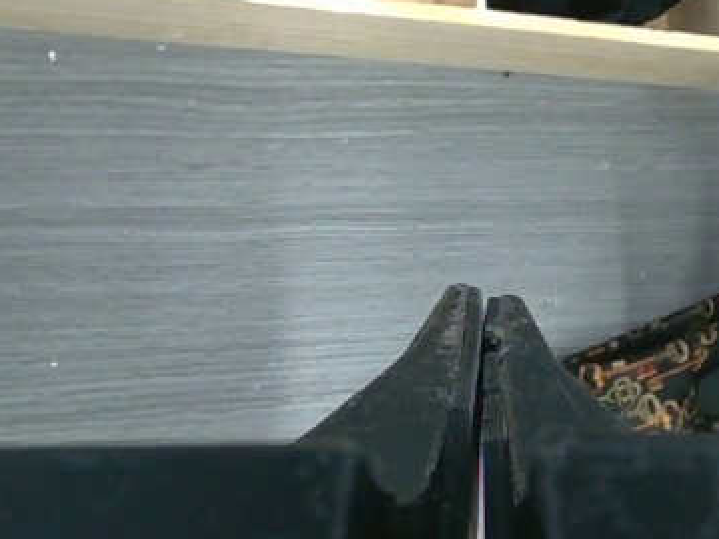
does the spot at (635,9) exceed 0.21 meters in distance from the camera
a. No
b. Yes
b. Yes
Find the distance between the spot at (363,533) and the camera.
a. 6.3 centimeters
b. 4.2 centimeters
b. 4.2 centimeters
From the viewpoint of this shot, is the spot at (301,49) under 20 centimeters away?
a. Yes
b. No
b. No
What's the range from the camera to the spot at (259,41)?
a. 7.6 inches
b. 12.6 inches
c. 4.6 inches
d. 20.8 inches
b. 12.6 inches
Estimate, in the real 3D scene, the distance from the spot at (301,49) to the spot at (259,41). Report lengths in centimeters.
1.8 centimeters
